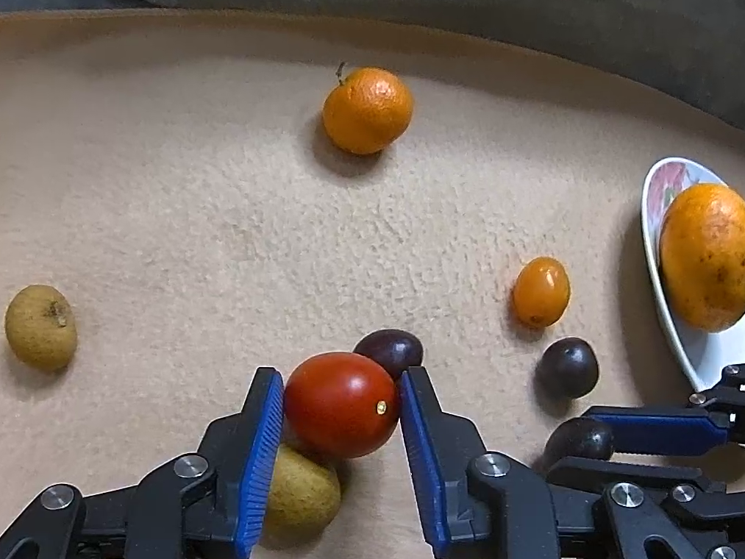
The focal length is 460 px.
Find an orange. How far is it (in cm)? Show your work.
Pixel: (368, 108)
Endpoints: (328, 95), (407, 128)
Size in the image = sqrt((407 - 328)^2 + (128 - 95)^2) = 86 px
Real size ≈ 3.4 cm
Depth = focal length * real size / size in the image = 460 * 3.4 / 86 = 18.2 cm
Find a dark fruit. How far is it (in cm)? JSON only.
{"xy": [568, 367], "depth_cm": 15.3}
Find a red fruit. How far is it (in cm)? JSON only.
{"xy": [340, 397], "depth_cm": 10.8}
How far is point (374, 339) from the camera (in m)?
0.145
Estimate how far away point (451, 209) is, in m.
0.189
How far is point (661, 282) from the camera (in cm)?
18.9
